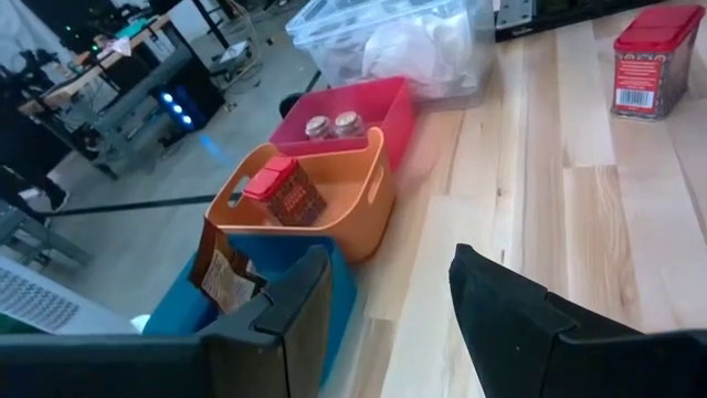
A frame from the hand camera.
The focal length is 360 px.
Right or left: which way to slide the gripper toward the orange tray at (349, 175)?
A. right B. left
B
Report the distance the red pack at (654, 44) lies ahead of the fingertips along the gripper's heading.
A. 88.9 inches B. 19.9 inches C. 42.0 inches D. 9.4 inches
D
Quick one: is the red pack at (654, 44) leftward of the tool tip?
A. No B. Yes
A
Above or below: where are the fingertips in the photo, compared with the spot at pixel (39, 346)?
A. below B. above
B
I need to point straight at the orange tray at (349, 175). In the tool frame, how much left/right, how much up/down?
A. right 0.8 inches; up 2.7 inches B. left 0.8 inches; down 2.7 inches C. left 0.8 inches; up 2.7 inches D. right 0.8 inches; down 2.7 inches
B
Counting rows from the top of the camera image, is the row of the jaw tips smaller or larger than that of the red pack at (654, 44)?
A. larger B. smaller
A
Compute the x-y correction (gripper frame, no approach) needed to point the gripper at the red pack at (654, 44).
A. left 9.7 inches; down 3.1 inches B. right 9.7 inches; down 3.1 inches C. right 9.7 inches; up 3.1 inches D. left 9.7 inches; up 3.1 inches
C
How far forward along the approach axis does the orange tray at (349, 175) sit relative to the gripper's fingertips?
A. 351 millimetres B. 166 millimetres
A
